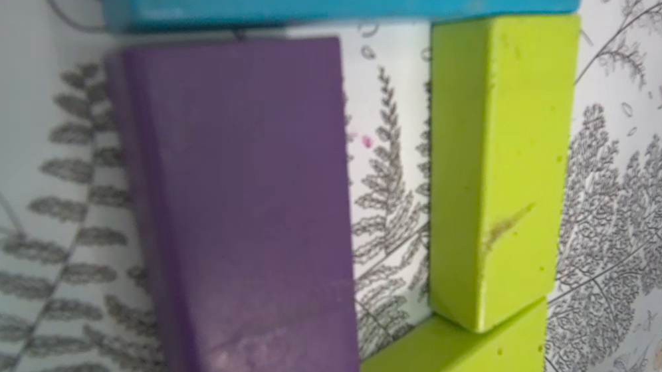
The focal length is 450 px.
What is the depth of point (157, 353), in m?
0.071
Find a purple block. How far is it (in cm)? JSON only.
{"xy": [229, 113], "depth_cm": 5.4}
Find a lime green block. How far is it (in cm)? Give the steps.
Location: (504, 63)
Opposite edges: (500, 321), (506, 16)
Size in the image = sqrt((506 - 500)^2 + (321 - 16)^2) = 305 px
Real size: about 5.8 cm
Depth = focal length * real size / size in the image = 450 * 5.8 / 305 = 8.6 cm
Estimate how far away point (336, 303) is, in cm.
7.0
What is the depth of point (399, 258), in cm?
9.8
